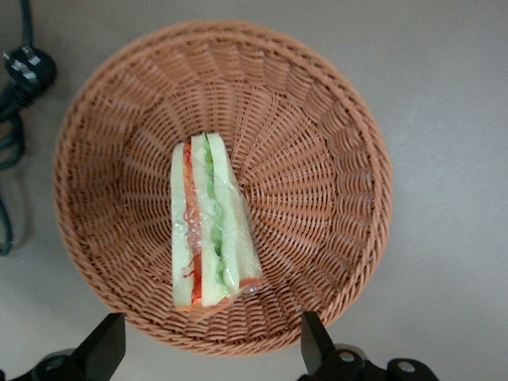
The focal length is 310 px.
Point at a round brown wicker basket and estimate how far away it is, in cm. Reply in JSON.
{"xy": [317, 159], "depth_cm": 29.0}
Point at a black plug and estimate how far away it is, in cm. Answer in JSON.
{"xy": [28, 67], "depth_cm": 28.3}
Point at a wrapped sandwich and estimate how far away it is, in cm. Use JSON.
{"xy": [208, 238], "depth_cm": 21.7}
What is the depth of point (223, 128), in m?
0.29
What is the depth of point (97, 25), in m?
0.30
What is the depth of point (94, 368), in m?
0.11
